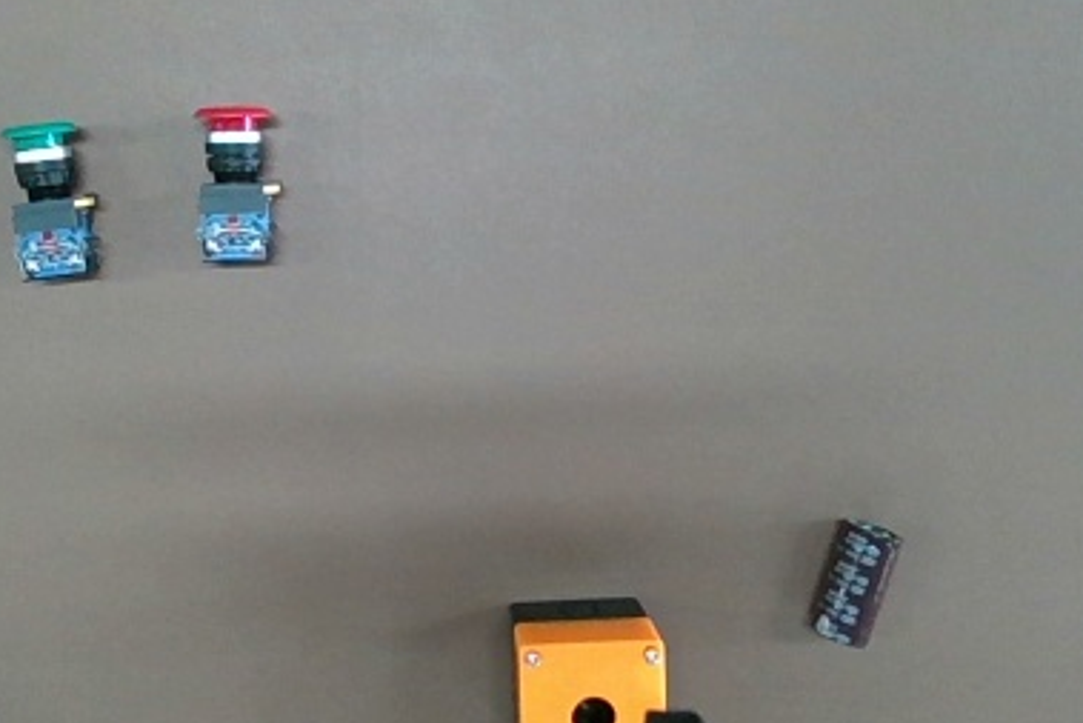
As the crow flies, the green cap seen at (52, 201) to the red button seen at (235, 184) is 3.7 in.
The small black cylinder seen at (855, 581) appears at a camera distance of 22.7 in.
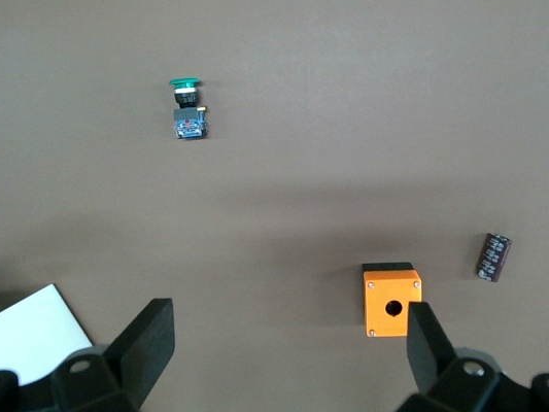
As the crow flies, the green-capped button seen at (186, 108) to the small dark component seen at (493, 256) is 18.1 in.
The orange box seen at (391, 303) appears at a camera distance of 20.8 in.
